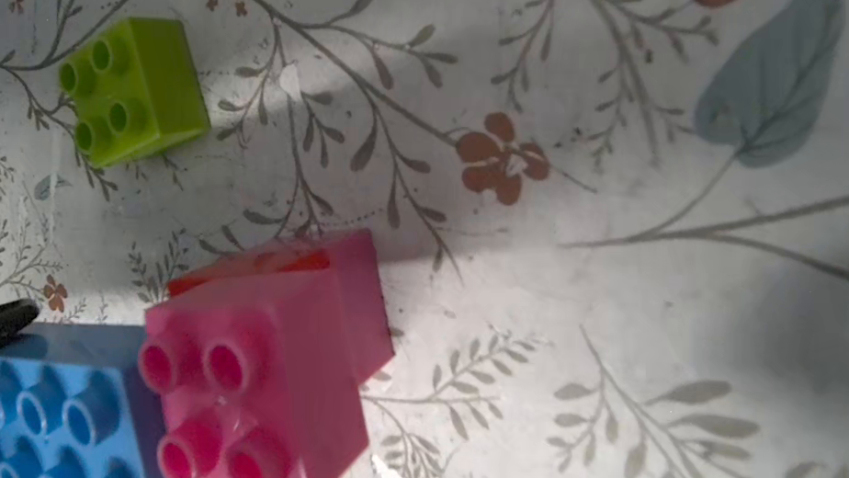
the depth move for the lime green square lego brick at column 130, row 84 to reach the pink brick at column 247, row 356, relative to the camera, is closer
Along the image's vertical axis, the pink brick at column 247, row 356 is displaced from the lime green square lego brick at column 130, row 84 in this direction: down.
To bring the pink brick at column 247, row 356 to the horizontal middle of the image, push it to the right.
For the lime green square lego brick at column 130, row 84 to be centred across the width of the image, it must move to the right.
